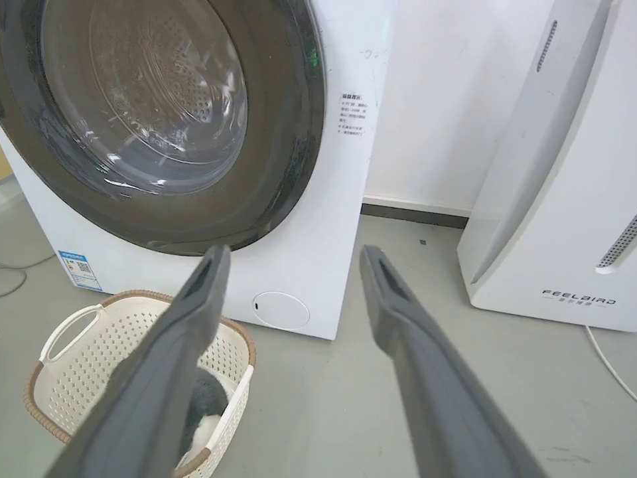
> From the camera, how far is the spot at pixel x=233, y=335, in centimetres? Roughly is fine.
It's about 52 centimetres away.
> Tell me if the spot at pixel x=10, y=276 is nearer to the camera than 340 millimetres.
No
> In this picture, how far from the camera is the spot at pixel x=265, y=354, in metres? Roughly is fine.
0.65 metres, roughly.
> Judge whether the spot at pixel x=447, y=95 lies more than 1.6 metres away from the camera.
No
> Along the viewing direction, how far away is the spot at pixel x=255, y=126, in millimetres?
It's roughly 377 millimetres from the lens.
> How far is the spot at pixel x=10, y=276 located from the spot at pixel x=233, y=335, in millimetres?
683 millimetres or so.
